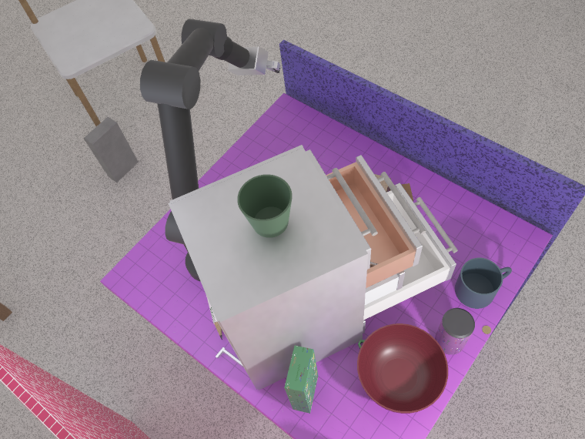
how far the bowl located at (402, 368) from the can located at (455, 330)
Use m. 0.16 metres
Straight-line distance, the mug located at (479, 282) to the spot at pixel (375, 360) (m)? 0.32 metres
By what amount is the mug located at (479, 282) deeper than the box located at (302, 379) (m)? 0.27 metres
Could you work out the distance between the spot at pixel (491, 320) and the box located at (302, 379) (m)? 0.49 metres
Based on this photo, what's the distance between the spot at pixel (439, 413) and the spot at pixel (152, 66) (m)? 0.90 metres
I'm checking: the spot at pixel (375, 360) further than 0.8 metres from the camera? (yes/no) yes
Guess how far the can located at (455, 330) is from the lens. Use m. 1.16 metres
What is the true 3D distance from the spot at pixel (415, 382) to the spot at pixel (329, 348) (m)? 0.20 metres
